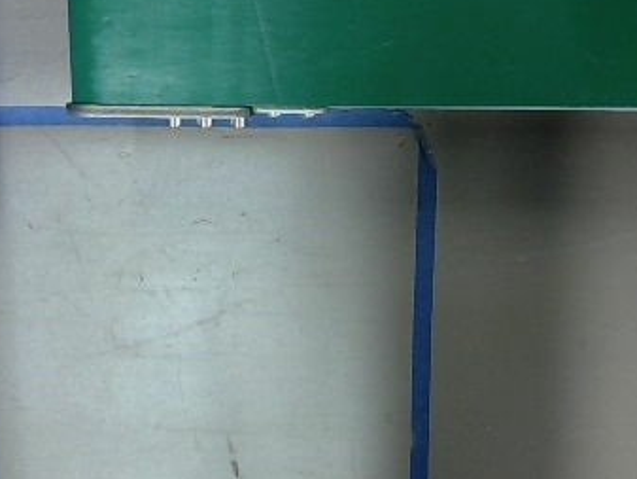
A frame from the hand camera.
**How far is the spot at (x=380, y=377) from me, looking through this camera?**
19.3 inches.

**Taking 50 inches as the threshold, is the spot at (x=108, y=254) beyond it from the camera?**
no

**In this picture, how far from the camera is the spot at (x=414, y=345)?**
Looks like 19.1 inches.

**Can you tell how far the spot at (x=588, y=156) is from the camera?**
It's about 18.1 inches away.

**How far is the spot at (x=108, y=254) located from the spot at (x=588, y=156)?**
My estimate is 10.4 inches.

**So how far away from us is the spot at (x=339, y=252) in this picture?**
Approximately 18.7 inches.

**What's the camera depth reading for the spot at (x=293, y=252)?**
Roughly 18.7 inches from the viewpoint.

**Next, the distance between the spot at (x=293, y=252) and the spot at (x=339, y=252).**
Estimated: 1.0 inches.

